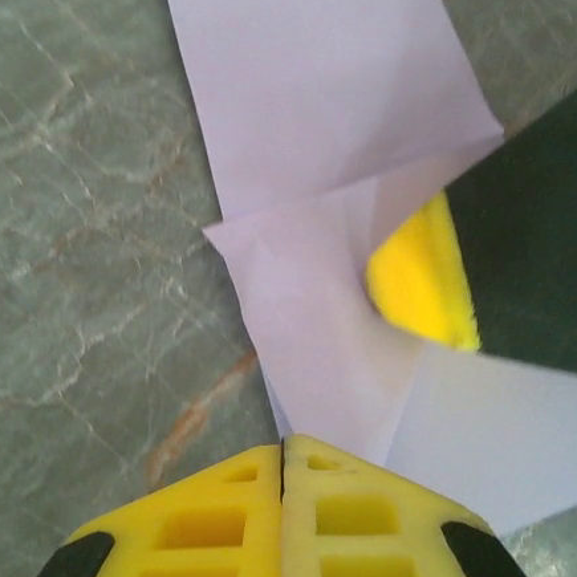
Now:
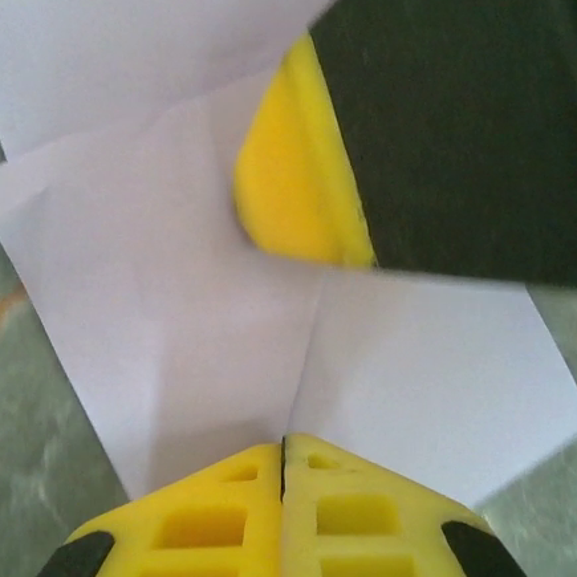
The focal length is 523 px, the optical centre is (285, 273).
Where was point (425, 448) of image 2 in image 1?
[540, 480]
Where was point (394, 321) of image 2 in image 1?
[517, 380]
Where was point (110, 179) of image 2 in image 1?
[316, 267]
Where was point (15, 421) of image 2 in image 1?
[261, 436]
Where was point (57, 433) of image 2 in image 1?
hidden
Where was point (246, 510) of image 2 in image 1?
on the gripper
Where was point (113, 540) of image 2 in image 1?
on the gripper
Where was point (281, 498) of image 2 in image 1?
on the gripper
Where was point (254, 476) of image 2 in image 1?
on the gripper
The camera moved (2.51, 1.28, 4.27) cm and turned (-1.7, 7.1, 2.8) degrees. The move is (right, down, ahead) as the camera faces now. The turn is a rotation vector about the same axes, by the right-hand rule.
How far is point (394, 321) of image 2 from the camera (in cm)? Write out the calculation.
In image 1: (517, 380)
Lens distortion: small
With the camera's turn undone = (517, 380) rotated by (1.7, -7.1, -2.8) degrees = (446, 350)
Disparity in x = 446 − 394 = 52 px
Pixels from centre = 446 − 285 = 161 px
Depth = (focal length × move right − pixels from centre × move ahead) ÷ disparity = (523 × 2.51 − 161 × 4.27) ÷ 52 = (1312.73 − 687.47) ÷ 52 = 625.26 ÷ 52 = 12.0 cm
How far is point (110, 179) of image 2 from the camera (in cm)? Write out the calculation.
In image 1: (316, 267)
Lens distortion: small
With the camera's turn undone = (316, 267) rotated by (1.7, -7.1, -2.8) degrees = (250, 252)
Disparity in x = 250 − 110 = 140 px
Pixels from centre = 250 − 285 = -35 px
Depth = (focal length × move right − pixels from centre × move ahead) ÷ disparity = (523 × 2.51 − (-35) × 4.27) ÷ 140 = (1312.73 − (-149.45)) ÷ 140 = 1462.18 ÷ 140 = 10.4 cm
